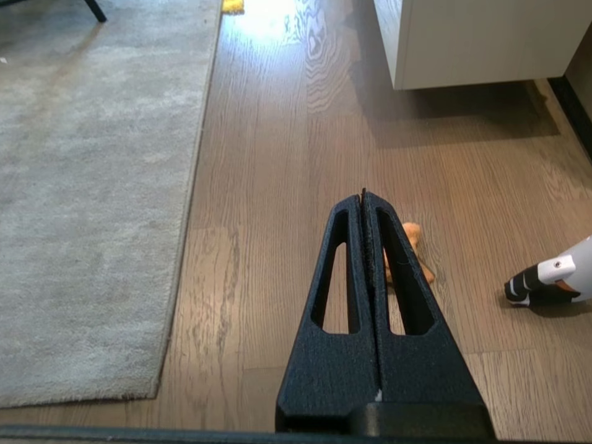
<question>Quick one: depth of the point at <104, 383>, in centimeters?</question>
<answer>The depth is 69.3cm.</answer>
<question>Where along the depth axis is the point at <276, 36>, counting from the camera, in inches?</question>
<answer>That's 47.4in.</answer>
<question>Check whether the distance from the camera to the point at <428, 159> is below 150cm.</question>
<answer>Yes.</answer>
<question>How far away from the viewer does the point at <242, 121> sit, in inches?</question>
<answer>About 40.1in from the camera.</answer>
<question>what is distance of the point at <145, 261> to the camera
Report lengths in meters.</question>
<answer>0.823m.</answer>
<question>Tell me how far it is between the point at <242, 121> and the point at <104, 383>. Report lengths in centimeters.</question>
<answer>Estimated: 64.8cm.</answer>
